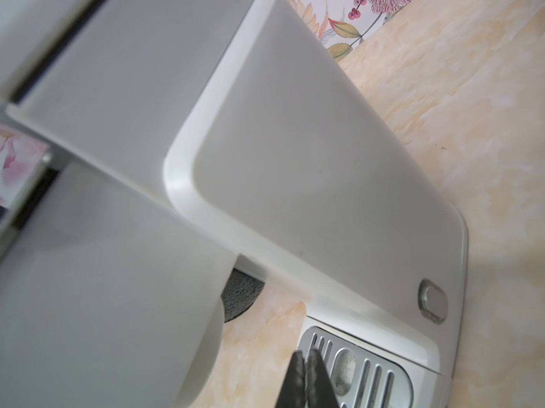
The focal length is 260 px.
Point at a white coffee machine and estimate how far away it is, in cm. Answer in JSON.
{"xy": [225, 159], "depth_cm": 7.8}
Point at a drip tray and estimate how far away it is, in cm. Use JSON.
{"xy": [371, 384], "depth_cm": 16.8}
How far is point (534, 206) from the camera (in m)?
0.17
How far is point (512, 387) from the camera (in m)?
0.14
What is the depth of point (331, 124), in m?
0.11
